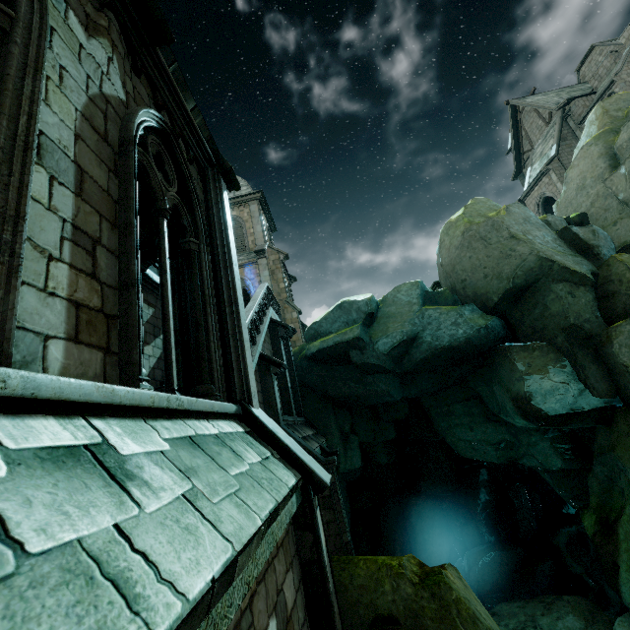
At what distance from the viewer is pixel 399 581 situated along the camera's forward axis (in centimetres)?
524

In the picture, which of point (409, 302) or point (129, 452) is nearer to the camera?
point (129, 452)

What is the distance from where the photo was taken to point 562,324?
36.3ft

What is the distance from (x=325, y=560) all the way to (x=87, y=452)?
12.9 ft

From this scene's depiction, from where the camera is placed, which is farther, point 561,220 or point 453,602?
point 561,220

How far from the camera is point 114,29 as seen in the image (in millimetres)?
3969

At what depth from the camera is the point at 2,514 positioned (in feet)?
3.75

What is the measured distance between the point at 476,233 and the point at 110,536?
556 inches

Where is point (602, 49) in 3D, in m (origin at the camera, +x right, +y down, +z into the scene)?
(27.28, -25.13, 29.84)

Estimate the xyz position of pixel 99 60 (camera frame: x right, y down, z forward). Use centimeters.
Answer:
(-243, -288, 356)

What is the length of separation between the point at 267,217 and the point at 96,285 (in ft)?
90.2

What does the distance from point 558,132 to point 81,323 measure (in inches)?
1373

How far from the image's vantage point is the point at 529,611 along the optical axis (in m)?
13.5

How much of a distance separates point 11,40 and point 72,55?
3.35 feet

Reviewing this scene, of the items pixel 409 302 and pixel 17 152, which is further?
pixel 409 302

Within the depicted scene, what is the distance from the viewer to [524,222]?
1272 centimetres

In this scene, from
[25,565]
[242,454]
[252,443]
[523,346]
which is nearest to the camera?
[25,565]

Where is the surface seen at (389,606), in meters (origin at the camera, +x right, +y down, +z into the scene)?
(1.19, 4.68, 5.05)

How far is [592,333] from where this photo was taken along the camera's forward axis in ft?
35.2

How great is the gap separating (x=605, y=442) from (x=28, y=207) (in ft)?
51.8

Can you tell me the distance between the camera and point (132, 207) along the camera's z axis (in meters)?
3.30

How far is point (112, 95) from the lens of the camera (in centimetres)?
371

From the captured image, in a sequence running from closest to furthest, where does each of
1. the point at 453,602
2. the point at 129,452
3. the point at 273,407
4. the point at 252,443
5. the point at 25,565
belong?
1. the point at 25,565
2. the point at 129,452
3. the point at 252,443
4. the point at 453,602
5. the point at 273,407
